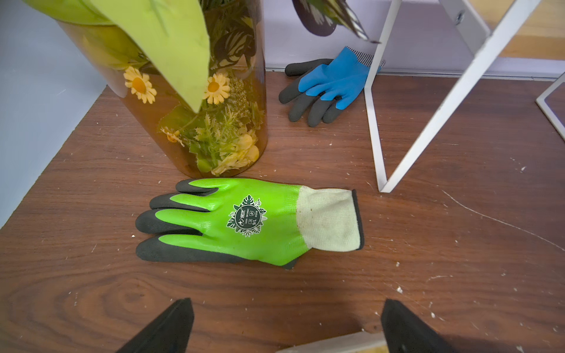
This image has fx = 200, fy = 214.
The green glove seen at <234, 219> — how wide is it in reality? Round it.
0.09 m.
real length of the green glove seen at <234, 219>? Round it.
0.24 m.
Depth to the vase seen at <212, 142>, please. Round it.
0.21 m.
